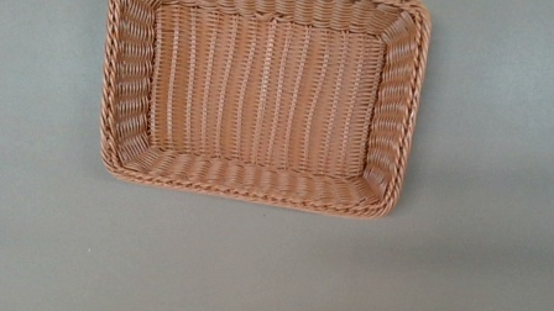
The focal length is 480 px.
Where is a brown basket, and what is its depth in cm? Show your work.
Position in the image: (257, 85)
Opposite edges: (105, 60), (415, 111)
Size in the image = sqrt((415 - 105)**2 + (111 - 60)**2) = 314 px
Real size ~ 34.5 cm
Depth = focal length * real size / size in the image = 480 * 34.5 / 314 = 52.7 cm
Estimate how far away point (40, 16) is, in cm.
56.6
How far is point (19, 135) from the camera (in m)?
0.597
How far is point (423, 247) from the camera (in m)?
0.621
